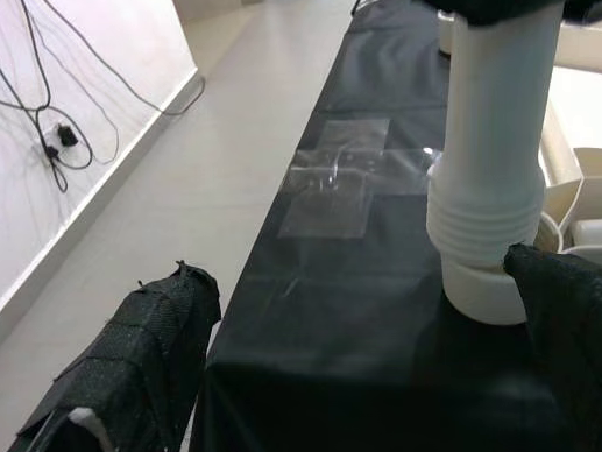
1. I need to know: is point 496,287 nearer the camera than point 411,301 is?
Yep.
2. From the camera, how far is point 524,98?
0.177 m.
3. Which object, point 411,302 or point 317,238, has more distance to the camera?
Point 317,238.
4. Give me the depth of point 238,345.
0.276 m.
